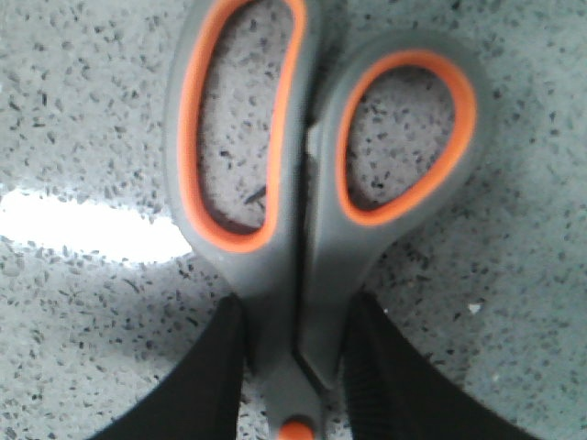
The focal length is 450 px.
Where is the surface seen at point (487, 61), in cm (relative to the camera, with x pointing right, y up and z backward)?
(4.9, 3.8, -11.7)

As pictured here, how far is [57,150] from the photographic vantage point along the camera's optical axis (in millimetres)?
118

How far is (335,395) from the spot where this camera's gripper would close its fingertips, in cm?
2.7

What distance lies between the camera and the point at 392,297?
0.13 metres

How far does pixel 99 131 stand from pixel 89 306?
48 millimetres

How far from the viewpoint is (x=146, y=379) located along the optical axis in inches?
5.06

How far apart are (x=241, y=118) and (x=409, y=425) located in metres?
0.08

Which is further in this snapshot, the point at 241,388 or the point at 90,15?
the point at 90,15

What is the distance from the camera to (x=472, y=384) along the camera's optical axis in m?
0.13

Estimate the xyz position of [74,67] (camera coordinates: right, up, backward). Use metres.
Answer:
(-0.057, 0.036, -0.115)

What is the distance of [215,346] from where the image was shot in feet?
0.29

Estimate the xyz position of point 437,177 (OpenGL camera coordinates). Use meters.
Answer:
(0.036, 0.008, -0.114)

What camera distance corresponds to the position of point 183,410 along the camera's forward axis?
0.07 metres

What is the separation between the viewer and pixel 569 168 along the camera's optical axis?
12.2 centimetres

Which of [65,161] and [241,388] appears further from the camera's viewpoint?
[65,161]

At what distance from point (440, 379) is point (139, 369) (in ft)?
0.29

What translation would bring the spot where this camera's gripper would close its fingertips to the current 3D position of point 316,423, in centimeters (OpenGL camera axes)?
(0.5, -2.4, -0.1)

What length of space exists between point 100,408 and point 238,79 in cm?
10.0

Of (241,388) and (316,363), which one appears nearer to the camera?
(241,388)

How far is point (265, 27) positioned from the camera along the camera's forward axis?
114 millimetres

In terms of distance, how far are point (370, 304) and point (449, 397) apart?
0.04 meters

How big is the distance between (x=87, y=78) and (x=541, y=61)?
117 mm

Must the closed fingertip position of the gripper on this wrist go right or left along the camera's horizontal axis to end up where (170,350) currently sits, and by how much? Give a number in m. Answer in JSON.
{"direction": "left", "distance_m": 0.036}

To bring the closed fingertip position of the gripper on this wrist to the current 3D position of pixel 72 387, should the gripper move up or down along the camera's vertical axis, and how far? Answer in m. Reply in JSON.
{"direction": "down", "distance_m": 0.018}

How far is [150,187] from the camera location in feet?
0.39
